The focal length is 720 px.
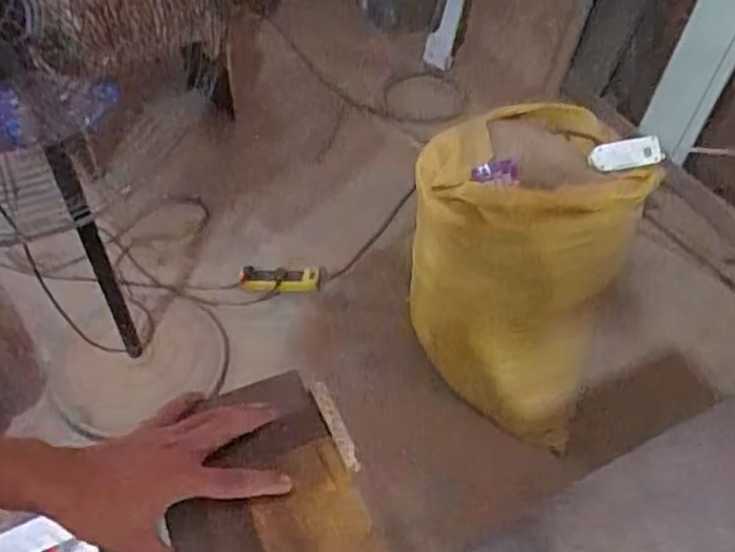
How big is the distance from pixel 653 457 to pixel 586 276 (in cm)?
83.2

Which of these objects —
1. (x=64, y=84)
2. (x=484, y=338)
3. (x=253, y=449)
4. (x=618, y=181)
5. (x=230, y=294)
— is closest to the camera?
(x=253, y=449)

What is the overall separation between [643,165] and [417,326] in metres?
0.560

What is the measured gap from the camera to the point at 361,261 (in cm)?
181.7

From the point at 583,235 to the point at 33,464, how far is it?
104.5 centimetres

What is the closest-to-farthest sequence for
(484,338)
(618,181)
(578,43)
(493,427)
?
(618,181) → (484,338) → (493,427) → (578,43)

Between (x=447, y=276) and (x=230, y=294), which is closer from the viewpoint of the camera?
(x=447, y=276)

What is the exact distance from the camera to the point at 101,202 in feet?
3.998

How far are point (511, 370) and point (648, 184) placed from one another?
459 mm

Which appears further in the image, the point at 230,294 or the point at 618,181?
the point at 230,294

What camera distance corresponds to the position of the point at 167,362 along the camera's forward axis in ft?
5.422

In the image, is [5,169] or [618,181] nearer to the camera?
[5,169]

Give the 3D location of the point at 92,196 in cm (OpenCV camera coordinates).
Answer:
(-45.7, -13.2, 120.3)

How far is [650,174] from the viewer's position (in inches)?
52.56

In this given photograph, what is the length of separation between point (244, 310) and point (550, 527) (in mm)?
1383

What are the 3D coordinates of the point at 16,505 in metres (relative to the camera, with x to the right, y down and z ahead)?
(-0.224, 0.146, 0.460)

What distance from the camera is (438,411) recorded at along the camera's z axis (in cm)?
170.9

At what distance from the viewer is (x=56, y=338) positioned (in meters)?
1.594

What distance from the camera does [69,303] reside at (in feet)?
5.123

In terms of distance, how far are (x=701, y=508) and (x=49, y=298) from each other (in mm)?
1378

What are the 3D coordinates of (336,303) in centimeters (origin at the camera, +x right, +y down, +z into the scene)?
(-7.9, 7.0, 181.8)

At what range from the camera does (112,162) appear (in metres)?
1.121

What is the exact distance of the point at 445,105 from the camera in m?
2.565
